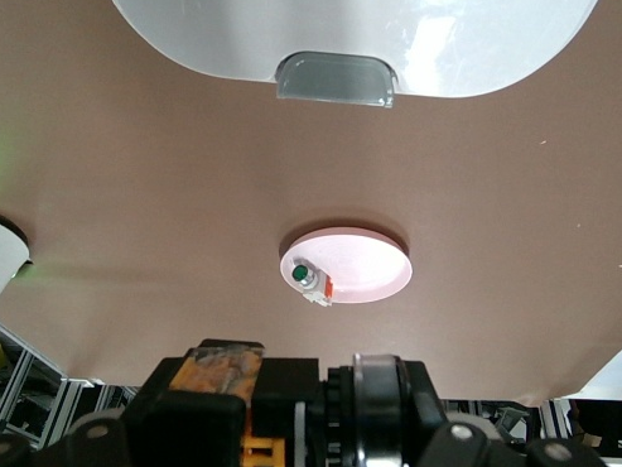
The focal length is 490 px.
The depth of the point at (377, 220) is 0.61 m.
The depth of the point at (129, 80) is 0.46 m.
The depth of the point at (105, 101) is 0.48 m.
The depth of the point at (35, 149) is 0.55 m.
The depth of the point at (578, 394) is 1.09 m.
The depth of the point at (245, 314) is 0.86 m.
